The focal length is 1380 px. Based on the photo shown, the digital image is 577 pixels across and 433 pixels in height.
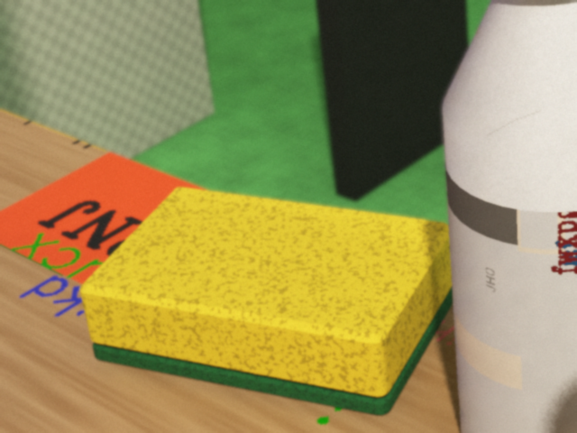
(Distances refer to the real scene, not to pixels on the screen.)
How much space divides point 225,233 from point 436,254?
70 mm

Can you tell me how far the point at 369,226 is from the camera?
44.5 cm

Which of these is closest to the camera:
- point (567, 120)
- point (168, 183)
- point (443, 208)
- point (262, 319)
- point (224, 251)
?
point (567, 120)

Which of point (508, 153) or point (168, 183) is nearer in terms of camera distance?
point (508, 153)

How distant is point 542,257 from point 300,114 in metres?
1.653

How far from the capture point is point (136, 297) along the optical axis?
426 mm

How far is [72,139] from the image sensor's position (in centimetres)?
58.9

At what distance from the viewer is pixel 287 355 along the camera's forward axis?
1.346 feet

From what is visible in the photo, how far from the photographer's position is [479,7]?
88.08 inches

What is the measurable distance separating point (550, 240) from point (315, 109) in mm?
1663

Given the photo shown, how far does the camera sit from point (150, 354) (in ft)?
1.434

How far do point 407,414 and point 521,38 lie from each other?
13.6cm

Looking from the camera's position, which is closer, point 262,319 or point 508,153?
point 508,153

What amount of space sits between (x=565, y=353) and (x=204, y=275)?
130mm

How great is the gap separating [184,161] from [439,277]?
1469mm

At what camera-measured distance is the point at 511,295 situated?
0.341 m

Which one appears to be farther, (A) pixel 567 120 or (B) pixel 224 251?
(B) pixel 224 251

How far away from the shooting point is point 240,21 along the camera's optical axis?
7.543 feet

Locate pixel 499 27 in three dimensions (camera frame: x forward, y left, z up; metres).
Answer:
(0.321, -0.049, 0.044)

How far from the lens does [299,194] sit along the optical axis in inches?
69.96

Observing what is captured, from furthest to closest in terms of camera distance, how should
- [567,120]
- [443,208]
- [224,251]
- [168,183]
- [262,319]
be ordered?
[443,208] → [168,183] → [224,251] → [262,319] → [567,120]

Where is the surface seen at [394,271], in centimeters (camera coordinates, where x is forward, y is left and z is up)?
(42.1, -3.2, -1.7)

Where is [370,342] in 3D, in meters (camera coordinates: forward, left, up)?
(0.394, -0.023, -0.036)
